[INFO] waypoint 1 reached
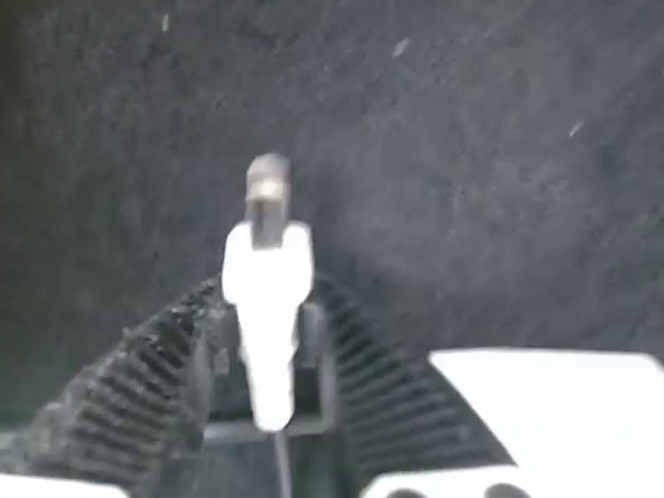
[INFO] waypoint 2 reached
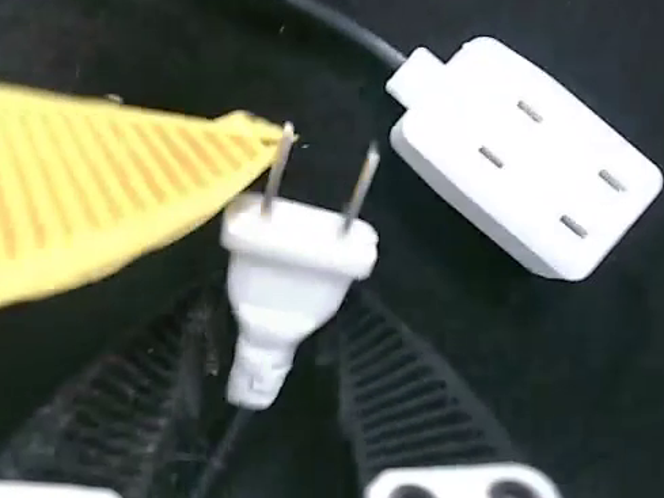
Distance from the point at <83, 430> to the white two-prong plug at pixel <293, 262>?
Approximately 1.6 in.
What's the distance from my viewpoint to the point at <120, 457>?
Approximately 3.2 in.
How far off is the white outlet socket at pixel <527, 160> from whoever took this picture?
Roughly 5.1 in.
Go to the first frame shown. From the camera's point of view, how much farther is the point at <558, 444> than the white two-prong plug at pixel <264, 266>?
by 1.0 in
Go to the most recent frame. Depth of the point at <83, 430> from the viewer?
Around 3.3 in.
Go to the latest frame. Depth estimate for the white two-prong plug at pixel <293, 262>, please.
It's roughly 4.0 in from the lens.
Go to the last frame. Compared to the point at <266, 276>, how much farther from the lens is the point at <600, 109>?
1.7 in behind.
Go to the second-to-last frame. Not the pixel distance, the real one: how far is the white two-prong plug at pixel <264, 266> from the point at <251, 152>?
I get 0.9 in.
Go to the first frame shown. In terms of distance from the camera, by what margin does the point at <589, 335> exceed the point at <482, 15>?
Roughly 1.1 in.
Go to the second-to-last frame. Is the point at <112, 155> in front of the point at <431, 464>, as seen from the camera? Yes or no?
No
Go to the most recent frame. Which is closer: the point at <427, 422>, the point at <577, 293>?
That's the point at <427, 422>.
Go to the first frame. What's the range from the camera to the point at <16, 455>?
About 3.1 in.
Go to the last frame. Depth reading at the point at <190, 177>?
Maybe 3.3 in.
